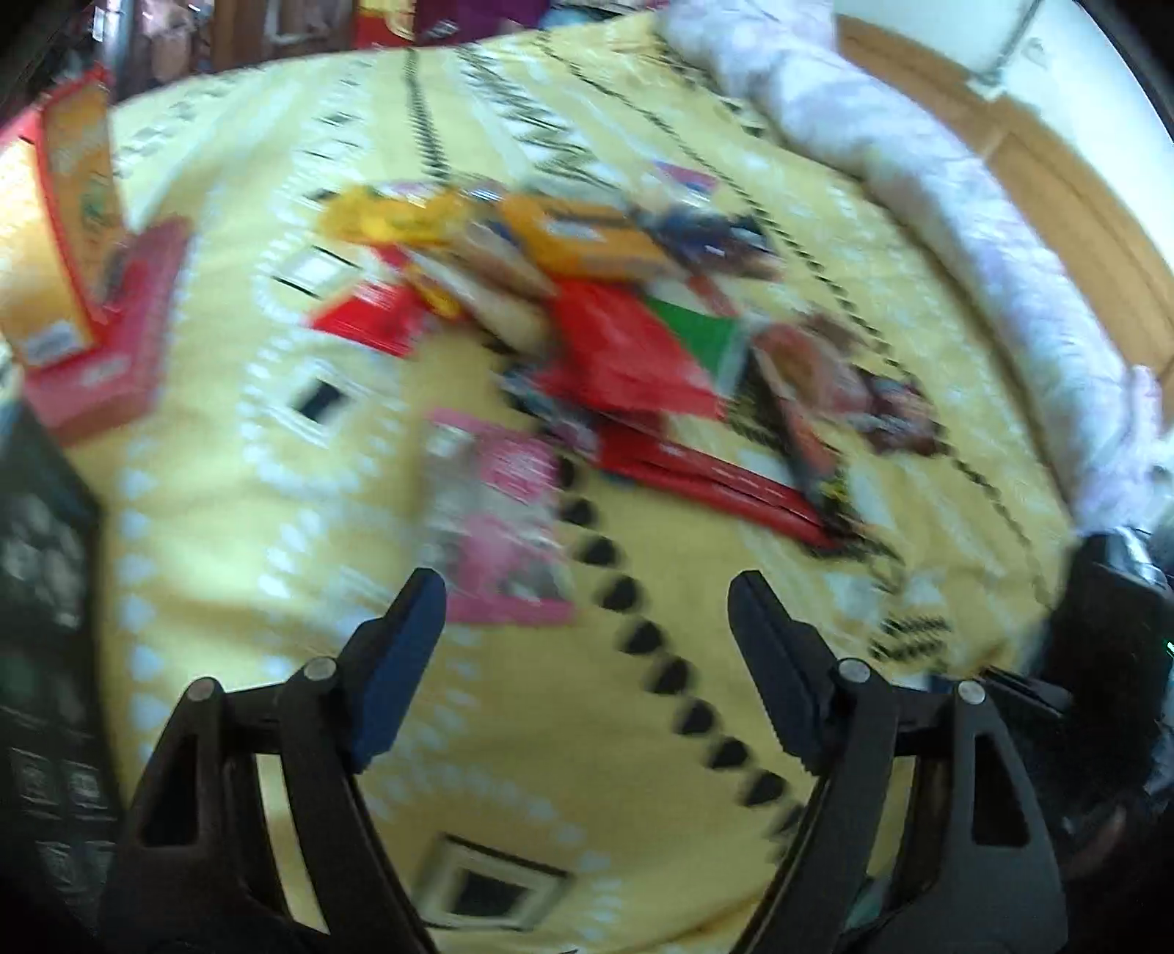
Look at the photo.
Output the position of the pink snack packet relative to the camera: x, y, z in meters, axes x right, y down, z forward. (-0.027, 0.020, 0.162)
